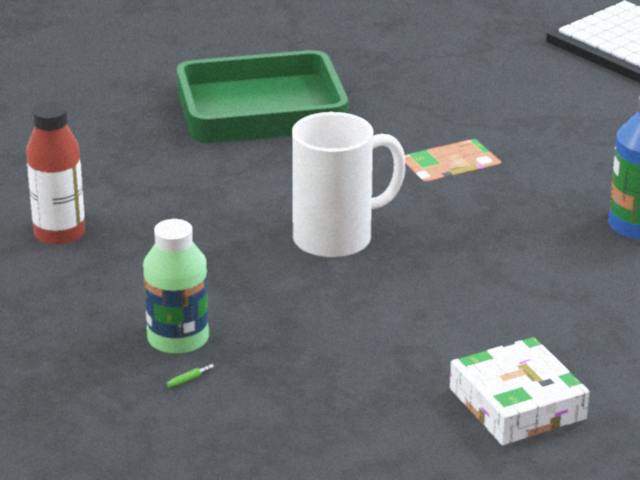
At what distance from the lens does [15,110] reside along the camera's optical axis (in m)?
1.918

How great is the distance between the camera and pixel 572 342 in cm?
156.7

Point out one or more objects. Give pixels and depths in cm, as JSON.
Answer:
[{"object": "mug", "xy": [337, 182], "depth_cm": 164.0}, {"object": "plug", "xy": [188, 376], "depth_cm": 151.5}]

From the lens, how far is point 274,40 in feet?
6.762

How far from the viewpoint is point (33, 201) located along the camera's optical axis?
1.685 m

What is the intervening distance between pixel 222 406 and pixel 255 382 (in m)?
0.041

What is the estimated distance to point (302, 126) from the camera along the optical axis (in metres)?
1.670

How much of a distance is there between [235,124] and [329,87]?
0.134 m

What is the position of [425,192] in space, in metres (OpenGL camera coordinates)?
(0.101, 0.045, -1.779)

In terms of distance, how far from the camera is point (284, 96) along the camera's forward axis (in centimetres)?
194.0

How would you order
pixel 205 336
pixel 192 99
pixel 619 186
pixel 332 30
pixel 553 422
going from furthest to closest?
pixel 332 30 > pixel 192 99 > pixel 619 186 > pixel 205 336 > pixel 553 422

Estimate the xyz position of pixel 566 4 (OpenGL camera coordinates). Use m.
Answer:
(0.285, 0.272, -2.144)

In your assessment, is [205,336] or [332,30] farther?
[332,30]

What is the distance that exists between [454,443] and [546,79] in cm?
64.1

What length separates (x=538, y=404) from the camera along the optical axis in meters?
1.446

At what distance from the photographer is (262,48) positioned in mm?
2044

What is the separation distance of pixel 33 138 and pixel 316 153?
0.254m

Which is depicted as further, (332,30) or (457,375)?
(332,30)
